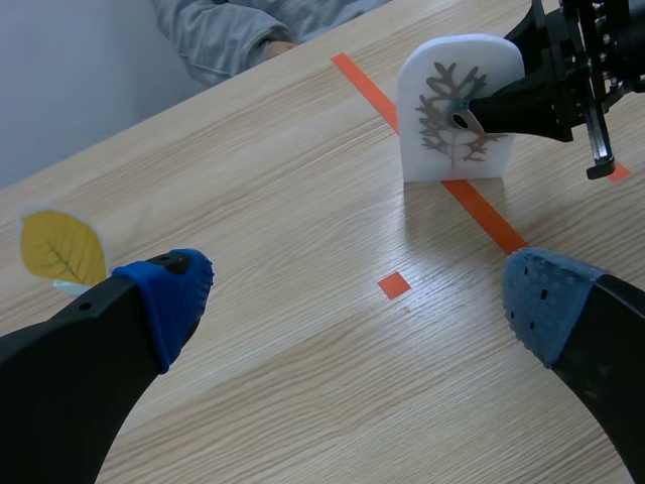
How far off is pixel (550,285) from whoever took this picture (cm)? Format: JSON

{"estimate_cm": 9}

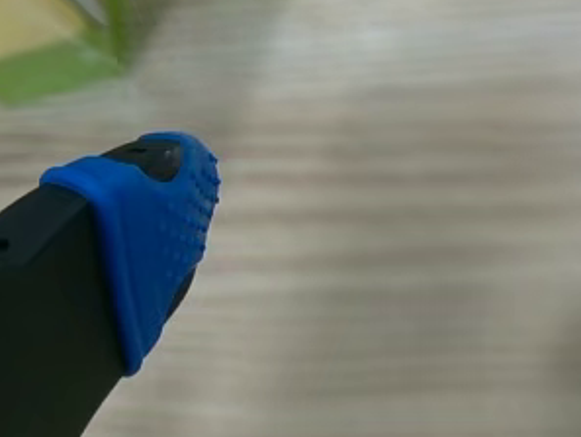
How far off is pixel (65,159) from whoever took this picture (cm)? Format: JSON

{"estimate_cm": 19}

